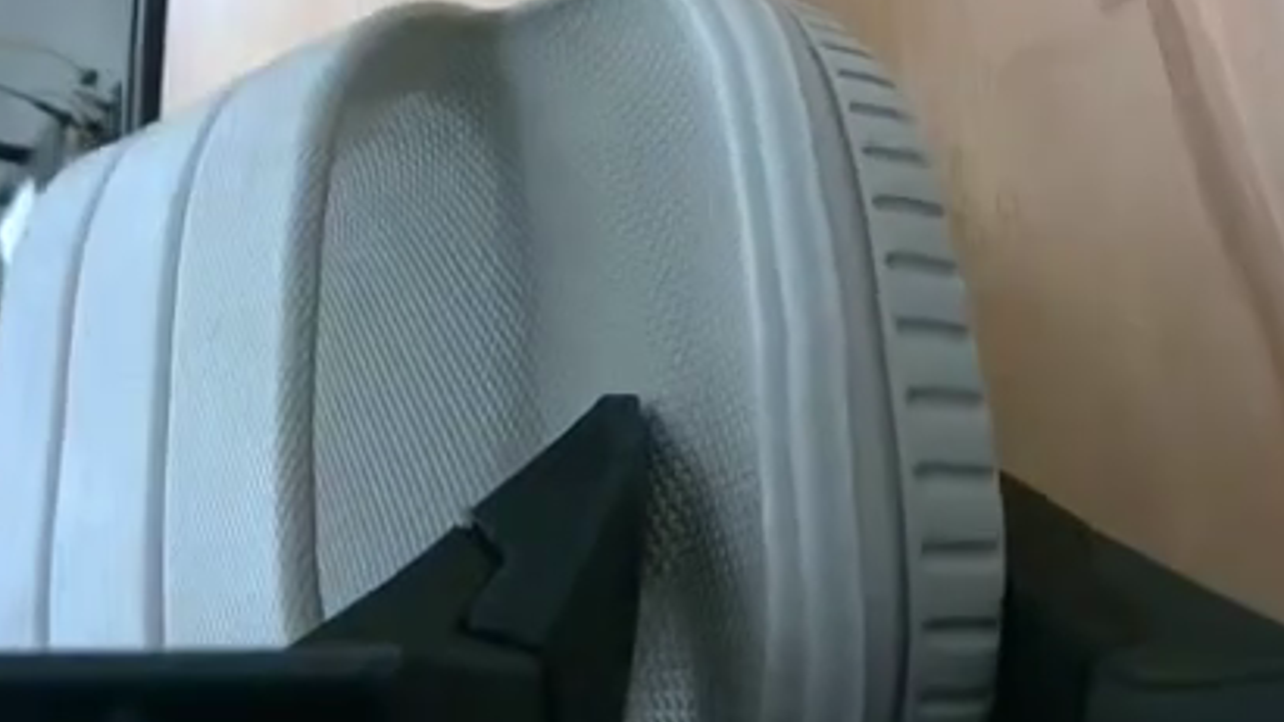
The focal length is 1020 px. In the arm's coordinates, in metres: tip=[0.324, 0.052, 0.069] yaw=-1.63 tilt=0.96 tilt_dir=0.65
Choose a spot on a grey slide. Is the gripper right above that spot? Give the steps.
Grey slide: pixel (560, 198)
Spot straight below the gripper: (1029, 489)
Offset right in the picture: about -0.010 m
Offset up in the picture: about 0.025 m
Picture right, in the arm's axes = (cos(yaw), sin(yaw)) = (cos(-1.63), sin(-1.63)) = (-0.059, -0.998)
Picture up, in the arm's axes = (-sin(yaw), cos(yaw)) = (0.998, -0.059)
Move = offset right * picture right + offset up * picture up = -0.010 * (-0.059, -0.998) + 0.025 * (0.998, -0.059) = (0.026, 0.009) m
New position = tip + move = (0.324, 0.052) + (0.026, 0.009) = (0.350, 0.061) m
Distance to move = sqrt(0.026^2 + 0.009^2) = 0.028 m
Lined up (within 0.02 m)? 0.028 >= 0.02, so no
